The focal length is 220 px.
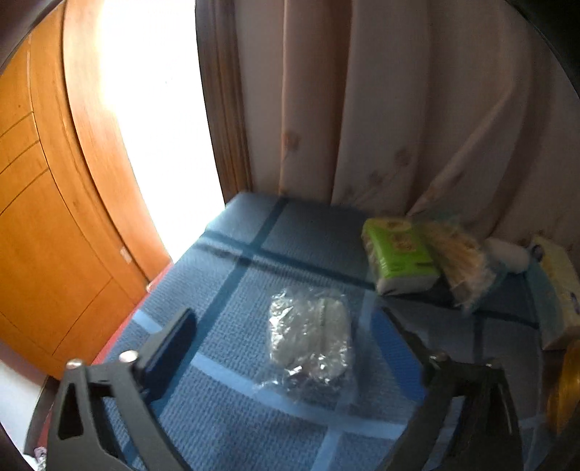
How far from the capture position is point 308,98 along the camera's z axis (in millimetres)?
154

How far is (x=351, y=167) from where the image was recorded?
0.644ft

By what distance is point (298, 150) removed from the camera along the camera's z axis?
19.8 cm

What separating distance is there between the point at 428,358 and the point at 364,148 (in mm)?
175

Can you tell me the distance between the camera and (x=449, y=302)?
14.5 centimetres

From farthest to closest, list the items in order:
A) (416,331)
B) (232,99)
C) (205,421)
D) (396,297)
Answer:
(232,99), (396,297), (416,331), (205,421)

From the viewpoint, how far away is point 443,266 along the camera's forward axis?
14.9 centimetres

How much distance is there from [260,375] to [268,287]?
0.069 metres

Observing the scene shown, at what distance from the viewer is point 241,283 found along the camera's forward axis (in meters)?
0.172

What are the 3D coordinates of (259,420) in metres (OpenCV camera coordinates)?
(-0.014, 0.100, 0.099)

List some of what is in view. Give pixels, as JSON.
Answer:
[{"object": "clear plastic packet", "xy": [310, 342]}]

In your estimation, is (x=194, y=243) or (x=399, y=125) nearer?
(x=399, y=125)

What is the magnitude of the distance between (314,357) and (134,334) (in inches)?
5.35

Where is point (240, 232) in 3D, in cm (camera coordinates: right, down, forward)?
(-4.3, -1.5, 21.5)

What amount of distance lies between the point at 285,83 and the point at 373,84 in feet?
0.237

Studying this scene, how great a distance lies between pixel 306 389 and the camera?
0.114 meters

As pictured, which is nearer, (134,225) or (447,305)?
(447,305)

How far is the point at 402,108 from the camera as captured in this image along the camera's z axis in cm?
13.7
